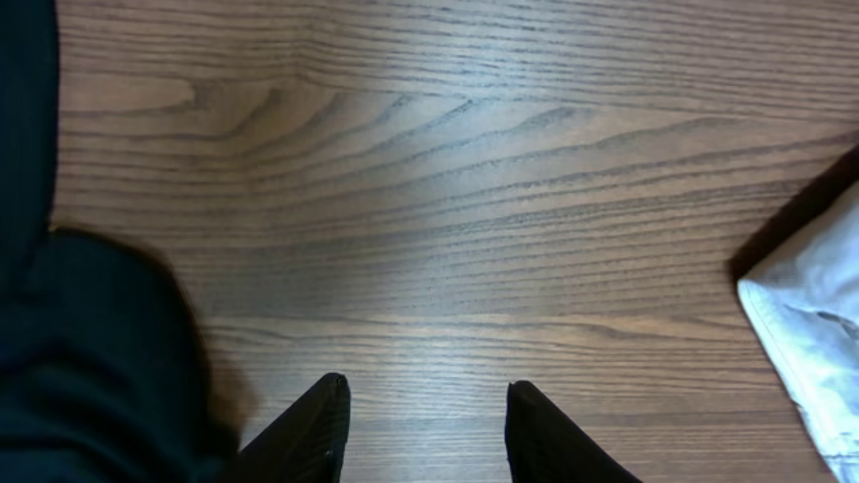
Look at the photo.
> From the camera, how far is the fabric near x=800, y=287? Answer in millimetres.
249
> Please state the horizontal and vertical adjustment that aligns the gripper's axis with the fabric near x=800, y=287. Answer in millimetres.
right by 214, down by 61
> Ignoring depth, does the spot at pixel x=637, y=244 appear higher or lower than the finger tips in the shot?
higher
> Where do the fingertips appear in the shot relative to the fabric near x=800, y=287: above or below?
below
